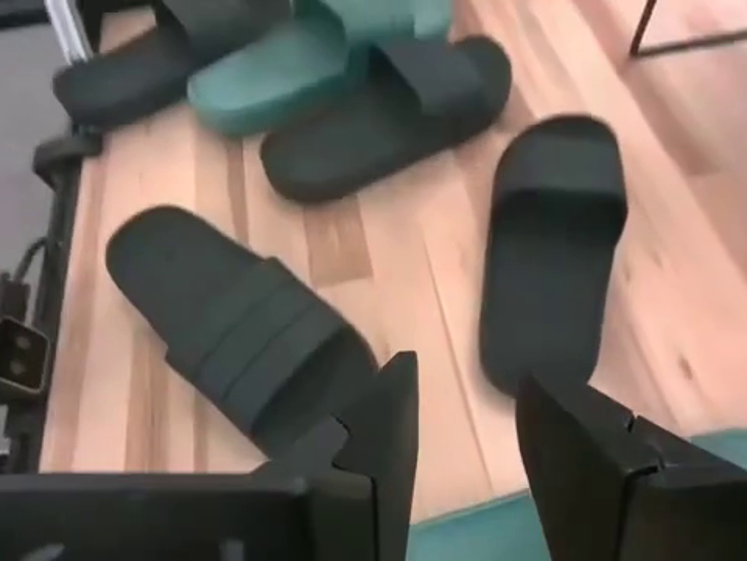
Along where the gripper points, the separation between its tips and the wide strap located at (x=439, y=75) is 339 mm.
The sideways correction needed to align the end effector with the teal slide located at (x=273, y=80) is 141 mm left.
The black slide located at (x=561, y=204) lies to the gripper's right.
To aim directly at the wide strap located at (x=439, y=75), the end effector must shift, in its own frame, up.
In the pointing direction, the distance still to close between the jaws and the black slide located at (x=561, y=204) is 235 mm.
